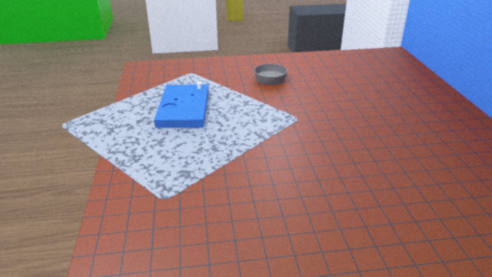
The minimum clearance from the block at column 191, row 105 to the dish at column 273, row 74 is 14 centimeters.
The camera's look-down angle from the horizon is 33°.
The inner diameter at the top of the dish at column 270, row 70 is 9 centimeters.
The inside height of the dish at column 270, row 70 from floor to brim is 2 centimeters.
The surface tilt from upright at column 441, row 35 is 0°.
